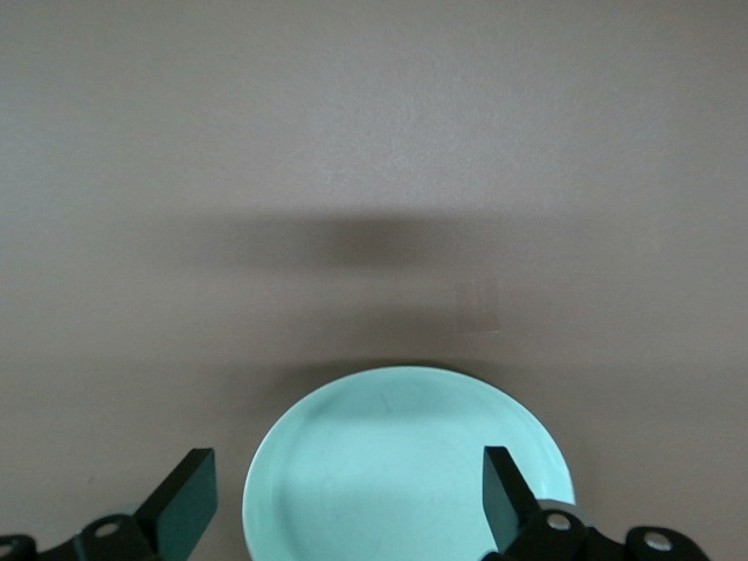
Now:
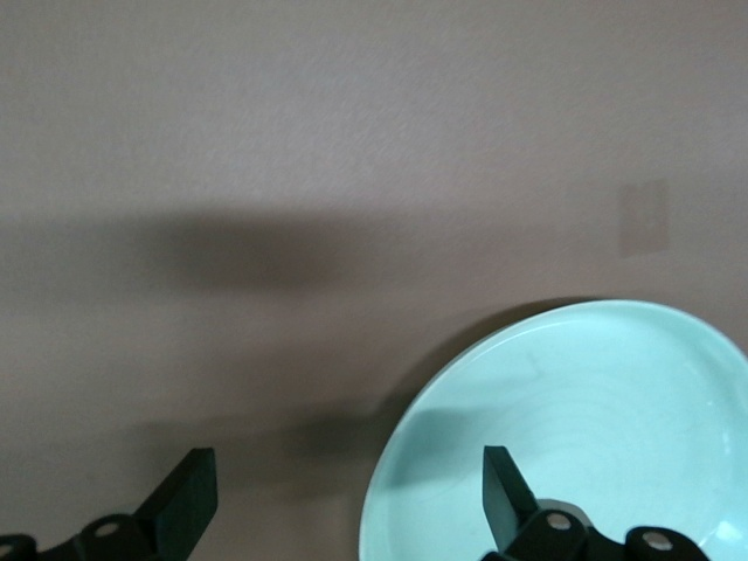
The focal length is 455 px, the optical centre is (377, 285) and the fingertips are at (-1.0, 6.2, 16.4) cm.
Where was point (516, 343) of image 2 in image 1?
[373, 384]
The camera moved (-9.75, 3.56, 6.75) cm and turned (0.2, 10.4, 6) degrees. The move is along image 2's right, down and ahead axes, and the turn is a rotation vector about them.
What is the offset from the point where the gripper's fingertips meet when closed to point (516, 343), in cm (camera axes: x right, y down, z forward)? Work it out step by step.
Same point in image 1: (373, 384)
Lens distortion: small
Without the rotation = (373, 384) rotated by (-0.2, -10.4, -6) degrees = (300, 392)
Parallax in x = 300 - 516 = -216 px
Pixels from centre = 300 - 377 = -77 px
Depth = (focal length · move right - pixels from centre · move ahead) / parallax = (455 · (-9.75) - (-77) · 6.75) / (-216) = (-4436.25 - (-519.75)) / (-216) = -3916.5 / (-216) = 18.1 cm
Right of the camera = (x - centre x) · depth / focal length = (516 - 377) · 18.1 / 455 = 5.5 cm
Down from the camera = (y - centre y) · depth / focal length = (343 - 285) · 18.1 / 455 = 2.3 cm
Offset = (right, down, depth) - fingertips = (5.5, 2.3, 18.1) - (-1.0, 6.2, 16.4) = (6.5, -3.9, 1.7) cm
If I closed now, would that point be between the fingertips? no
